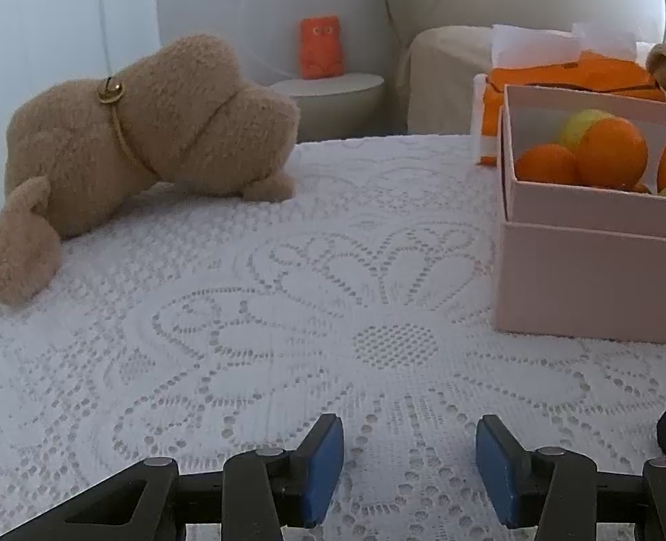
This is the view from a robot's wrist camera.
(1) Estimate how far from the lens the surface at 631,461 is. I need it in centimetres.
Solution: 13.8 centimeters
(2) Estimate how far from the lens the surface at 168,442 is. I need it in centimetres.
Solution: 16.9 centimeters
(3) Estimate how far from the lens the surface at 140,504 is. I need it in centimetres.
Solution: 7.7 centimeters
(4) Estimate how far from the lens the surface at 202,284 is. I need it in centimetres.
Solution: 26.0 centimeters
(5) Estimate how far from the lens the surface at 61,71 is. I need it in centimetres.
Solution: 87.8 centimeters
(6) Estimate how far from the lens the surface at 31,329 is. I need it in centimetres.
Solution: 24.1 centimeters
